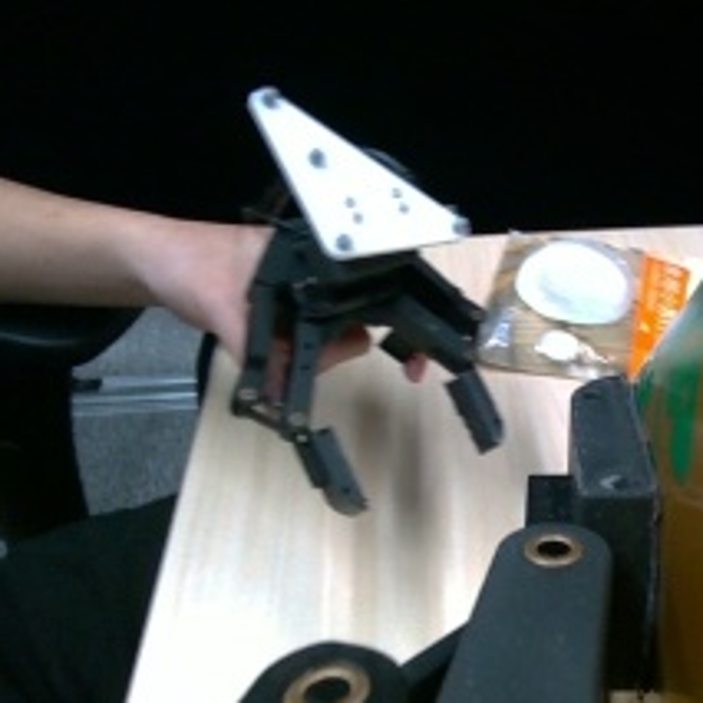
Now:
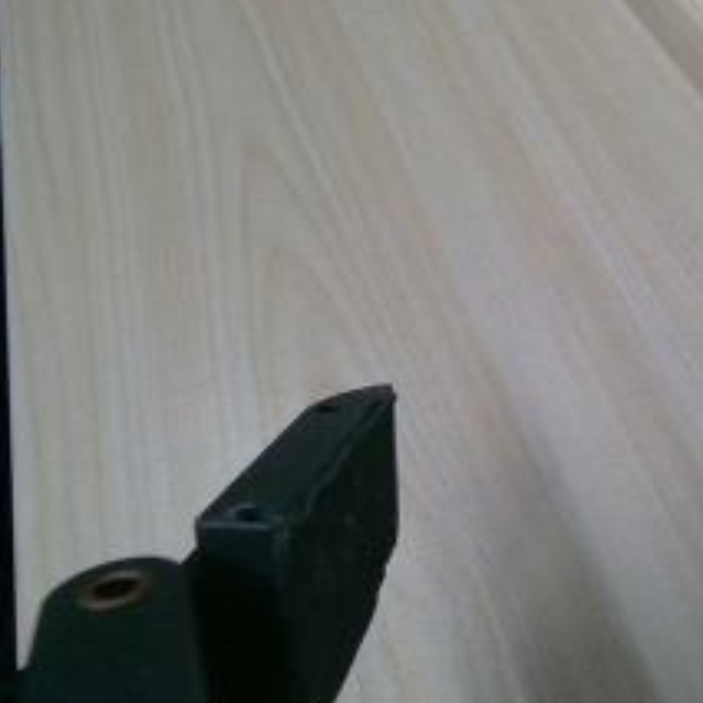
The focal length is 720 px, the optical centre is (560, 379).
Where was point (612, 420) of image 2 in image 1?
out of view
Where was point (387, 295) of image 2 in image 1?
out of view
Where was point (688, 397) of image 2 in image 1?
out of view
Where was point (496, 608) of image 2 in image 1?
out of view
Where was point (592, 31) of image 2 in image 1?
hidden
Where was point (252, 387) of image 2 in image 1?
out of view
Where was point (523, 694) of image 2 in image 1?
out of view
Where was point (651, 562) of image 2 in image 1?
out of view
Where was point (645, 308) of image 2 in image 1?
out of view
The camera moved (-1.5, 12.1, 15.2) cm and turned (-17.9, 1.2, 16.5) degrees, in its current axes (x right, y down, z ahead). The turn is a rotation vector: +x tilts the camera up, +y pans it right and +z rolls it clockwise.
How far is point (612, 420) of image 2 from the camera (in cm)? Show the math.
In image 1: out of view, so can't triangulate
Estimated depth: about 14.9 cm
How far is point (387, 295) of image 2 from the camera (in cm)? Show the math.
In image 1: out of view, so can't triangulate
Estimated depth: about 17.0 cm
